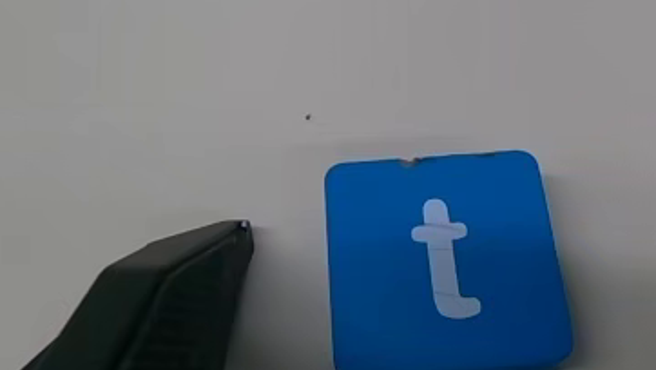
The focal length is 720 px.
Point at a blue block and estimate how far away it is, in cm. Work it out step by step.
Pixel: (446, 285)
Edge pixels: (331, 279), (557, 261)
Size in pixels = sqrt((557 - 331)^2 + (279 - 261)^2) = 227 px
Real size ≈ 3.1 cm
Distance from the camera = focal length * real size / size in pixels = 720 * 3.1 / 227 = 9.8 cm
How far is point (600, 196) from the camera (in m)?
0.114
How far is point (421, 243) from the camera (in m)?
0.098
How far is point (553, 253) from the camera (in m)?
0.098
